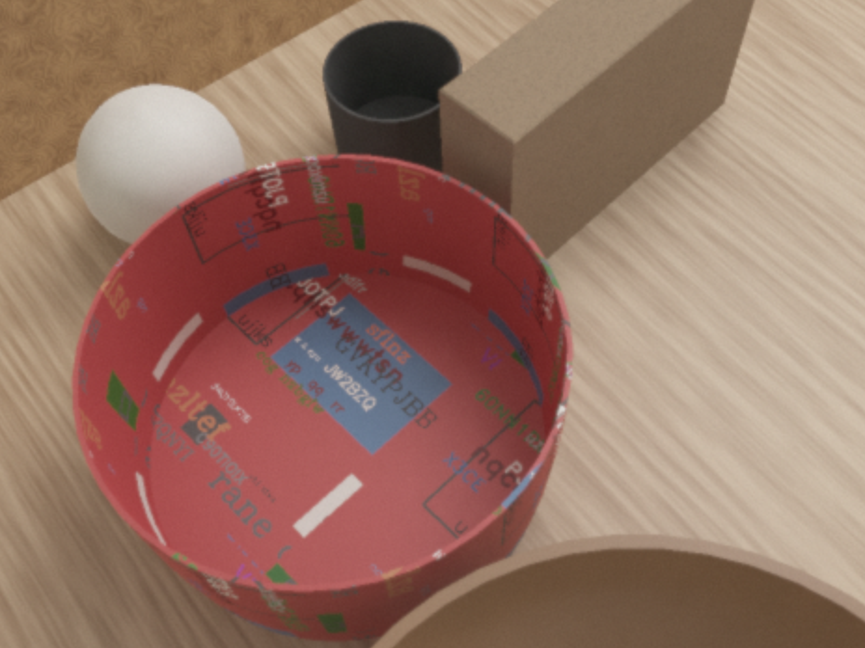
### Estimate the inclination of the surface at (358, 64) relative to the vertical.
approx. 1°

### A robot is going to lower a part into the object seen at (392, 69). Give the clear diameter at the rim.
approx. 6 cm

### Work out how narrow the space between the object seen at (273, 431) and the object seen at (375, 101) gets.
approx. 4 cm

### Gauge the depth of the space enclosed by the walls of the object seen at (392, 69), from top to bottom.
approx. 4 cm

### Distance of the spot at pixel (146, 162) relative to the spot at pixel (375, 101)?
approx. 13 cm

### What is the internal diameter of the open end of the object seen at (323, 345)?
approx. 16 cm

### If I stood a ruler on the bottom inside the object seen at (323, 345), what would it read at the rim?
approx. 7 cm

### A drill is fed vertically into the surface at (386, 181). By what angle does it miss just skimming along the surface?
approx. 1°

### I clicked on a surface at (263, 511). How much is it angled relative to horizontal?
approx. 0°

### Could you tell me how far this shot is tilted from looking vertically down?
approx. 32°

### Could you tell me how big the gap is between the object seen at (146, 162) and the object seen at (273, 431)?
approx. 2 cm

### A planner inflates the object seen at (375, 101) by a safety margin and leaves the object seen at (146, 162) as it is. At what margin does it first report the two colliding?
approx. 4 cm

